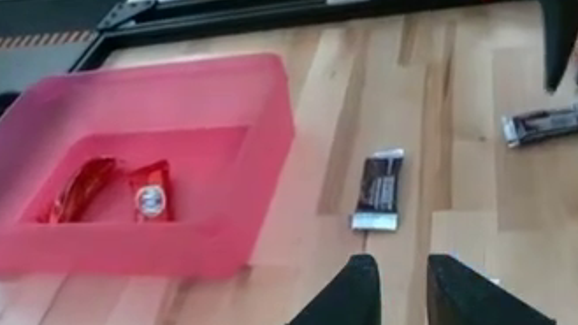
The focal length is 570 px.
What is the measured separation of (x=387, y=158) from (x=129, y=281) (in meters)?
0.210

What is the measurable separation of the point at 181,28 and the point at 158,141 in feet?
0.616

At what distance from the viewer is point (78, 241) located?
40.0cm

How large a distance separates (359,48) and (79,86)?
0.267 m

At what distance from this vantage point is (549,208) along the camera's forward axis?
14.14 inches

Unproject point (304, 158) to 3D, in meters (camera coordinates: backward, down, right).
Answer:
(-0.468, -0.003, 0.014)

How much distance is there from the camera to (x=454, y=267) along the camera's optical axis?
0.096 m

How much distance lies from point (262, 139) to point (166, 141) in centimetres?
15.4

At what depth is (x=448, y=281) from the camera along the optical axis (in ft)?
0.290

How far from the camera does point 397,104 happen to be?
48.6cm

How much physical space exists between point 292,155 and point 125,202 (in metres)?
0.144

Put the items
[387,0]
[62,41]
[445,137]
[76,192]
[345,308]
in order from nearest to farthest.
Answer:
[345,308], [445,137], [76,192], [387,0], [62,41]

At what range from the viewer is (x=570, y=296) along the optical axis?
310 millimetres

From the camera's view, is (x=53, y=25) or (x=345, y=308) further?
(x=53, y=25)

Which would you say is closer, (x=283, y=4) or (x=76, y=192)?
(x=76, y=192)

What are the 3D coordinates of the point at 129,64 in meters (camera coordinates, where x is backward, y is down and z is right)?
(-0.678, -0.112, -0.180)

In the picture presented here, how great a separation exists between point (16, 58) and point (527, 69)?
117.78 inches

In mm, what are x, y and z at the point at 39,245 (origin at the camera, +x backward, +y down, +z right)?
(-416, 58, -173)

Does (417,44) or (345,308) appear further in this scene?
(417,44)

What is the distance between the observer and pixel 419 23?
57.3 cm

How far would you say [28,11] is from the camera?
11.261ft

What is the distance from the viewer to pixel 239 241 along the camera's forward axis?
0.389 metres

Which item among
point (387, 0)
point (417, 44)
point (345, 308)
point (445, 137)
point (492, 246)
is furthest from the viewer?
point (387, 0)
